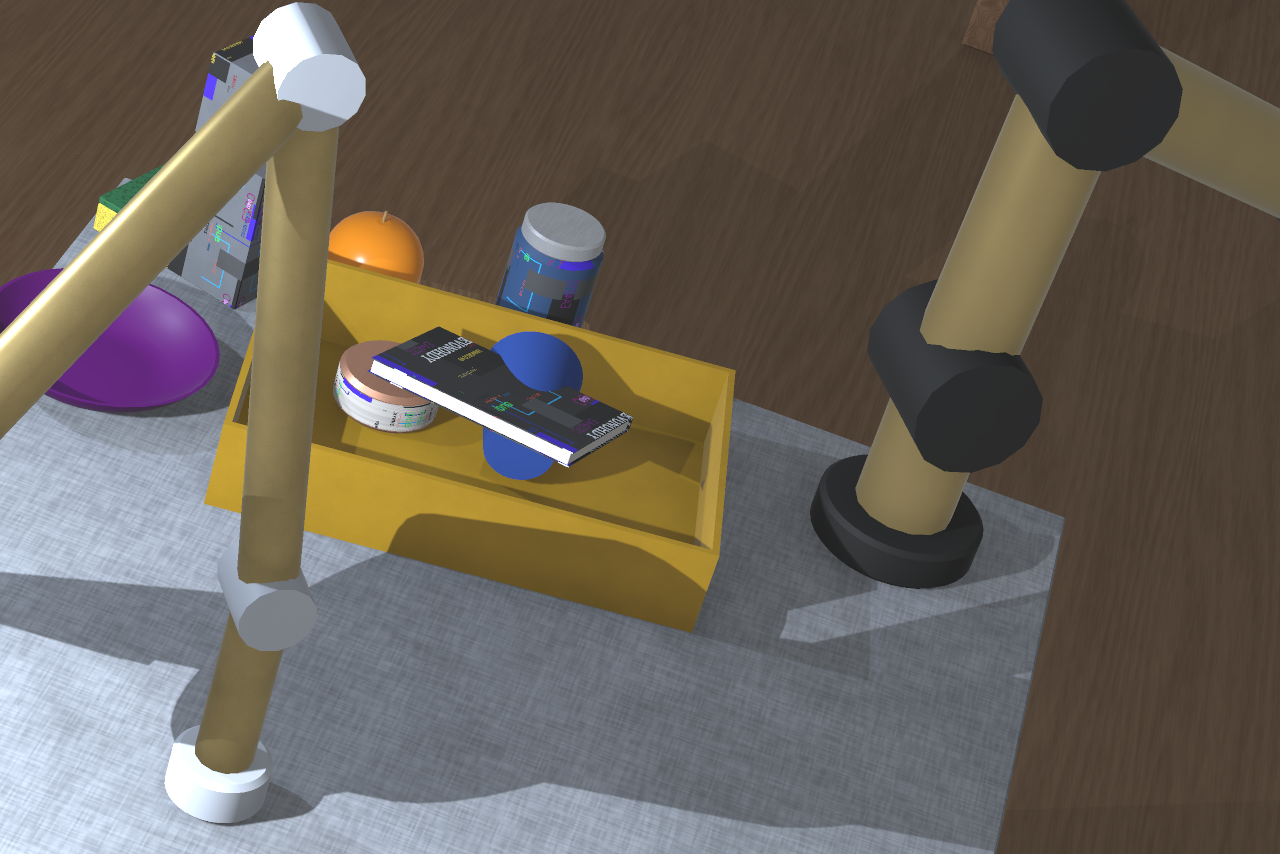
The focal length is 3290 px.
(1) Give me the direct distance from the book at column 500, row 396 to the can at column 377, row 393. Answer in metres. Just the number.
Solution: 0.11
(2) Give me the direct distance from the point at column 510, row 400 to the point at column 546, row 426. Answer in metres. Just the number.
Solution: 0.04
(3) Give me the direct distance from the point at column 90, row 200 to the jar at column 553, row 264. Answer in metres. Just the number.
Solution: 1.53
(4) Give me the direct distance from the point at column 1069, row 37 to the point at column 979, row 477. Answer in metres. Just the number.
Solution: 1.75
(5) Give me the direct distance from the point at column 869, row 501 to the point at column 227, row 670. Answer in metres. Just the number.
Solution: 0.68
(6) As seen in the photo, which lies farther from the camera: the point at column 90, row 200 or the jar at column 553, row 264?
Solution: point at column 90, row 200
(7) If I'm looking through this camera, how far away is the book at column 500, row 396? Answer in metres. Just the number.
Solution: 2.53
